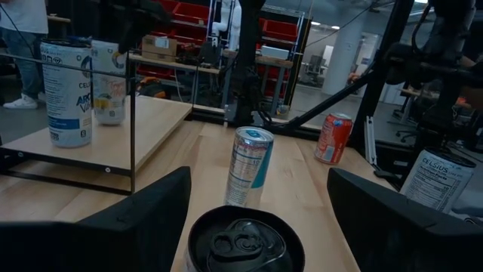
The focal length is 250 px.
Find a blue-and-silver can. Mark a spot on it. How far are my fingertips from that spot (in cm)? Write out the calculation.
Where the fingertips would meet: pixel (265, 181), depth ≈ 11.0 cm
Blue-and-silver can: pixel (253, 139), depth ≈ 30.8 cm
Ahead = object depth − fingertip depth = 30.8 − 11.0 = 19.8 cm
Right of the fingertips ≈ 0.3 cm
Down from the fingertips ≈ -1.8 cm
Straight-line distance = √(ahead² + right² + down²) = √(19.8² + 0.3² + (-1.8)²) = 19.9 cm
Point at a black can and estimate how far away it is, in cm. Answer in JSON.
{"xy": [242, 241], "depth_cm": 11.5}
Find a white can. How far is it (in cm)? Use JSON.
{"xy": [66, 81], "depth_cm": 33.8}
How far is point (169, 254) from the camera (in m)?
0.081
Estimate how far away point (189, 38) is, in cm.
333.8
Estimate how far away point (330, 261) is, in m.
0.318
